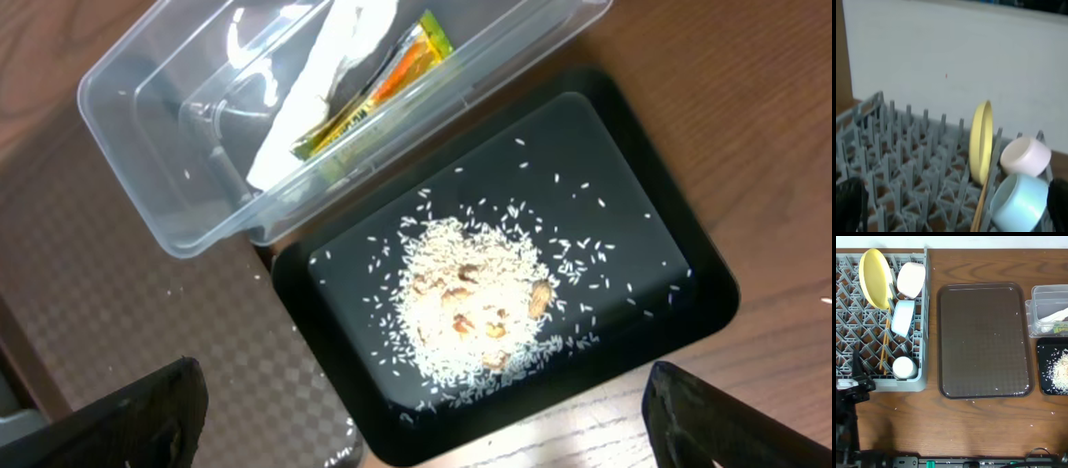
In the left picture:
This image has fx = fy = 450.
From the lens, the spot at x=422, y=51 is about 306 millimetres away.
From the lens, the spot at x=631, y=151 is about 296 millimetres away.
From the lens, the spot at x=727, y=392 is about 300 millimetres away.
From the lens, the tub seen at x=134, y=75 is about 292 millimetres away.
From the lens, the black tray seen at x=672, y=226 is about 296 millimetres away.
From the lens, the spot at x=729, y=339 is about 296 millimetres away.
